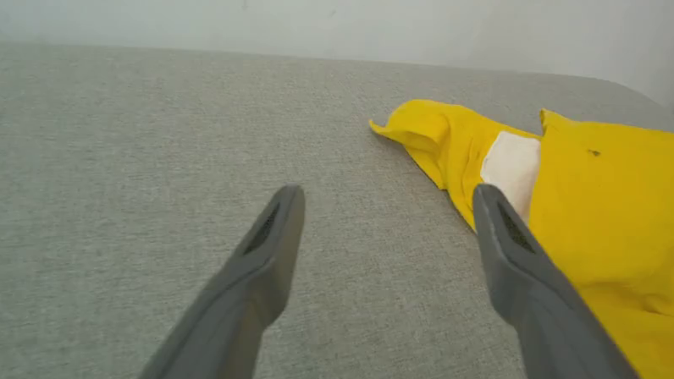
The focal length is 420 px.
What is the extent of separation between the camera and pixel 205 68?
353 millimetres

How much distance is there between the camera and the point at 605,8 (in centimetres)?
63.7

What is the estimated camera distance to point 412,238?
23.4 centimetres

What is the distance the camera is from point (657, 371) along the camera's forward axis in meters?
0.184

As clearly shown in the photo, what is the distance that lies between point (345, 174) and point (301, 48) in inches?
13.47

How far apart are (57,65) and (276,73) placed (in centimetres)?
15.4

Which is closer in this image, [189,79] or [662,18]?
[189,79]

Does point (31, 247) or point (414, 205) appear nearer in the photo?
point (31, 247)

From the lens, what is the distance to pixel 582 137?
0.241m

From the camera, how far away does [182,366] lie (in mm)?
68

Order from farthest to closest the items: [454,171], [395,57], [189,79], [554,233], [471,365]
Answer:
[395,57]
[189,79]
[454,171]
[554,233]
[471,365]

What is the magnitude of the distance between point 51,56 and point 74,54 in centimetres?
1.4

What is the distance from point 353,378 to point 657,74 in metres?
0.989

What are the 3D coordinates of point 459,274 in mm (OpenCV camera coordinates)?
(64, 45, 221)

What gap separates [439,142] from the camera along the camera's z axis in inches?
10.17

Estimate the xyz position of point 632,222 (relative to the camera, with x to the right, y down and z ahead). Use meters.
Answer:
(0.159, 0.020, 0.209)

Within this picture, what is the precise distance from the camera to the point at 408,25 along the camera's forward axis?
568 millimetres

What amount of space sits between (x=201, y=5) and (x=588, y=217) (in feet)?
1.502

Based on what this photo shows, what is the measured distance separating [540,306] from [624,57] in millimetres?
900

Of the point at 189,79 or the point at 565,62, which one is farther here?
the point at 565,62

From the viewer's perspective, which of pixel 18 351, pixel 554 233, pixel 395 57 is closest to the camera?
pixel 18 351

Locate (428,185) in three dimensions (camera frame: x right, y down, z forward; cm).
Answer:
(5.9, -0.2, 27.2)

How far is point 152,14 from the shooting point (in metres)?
0.481
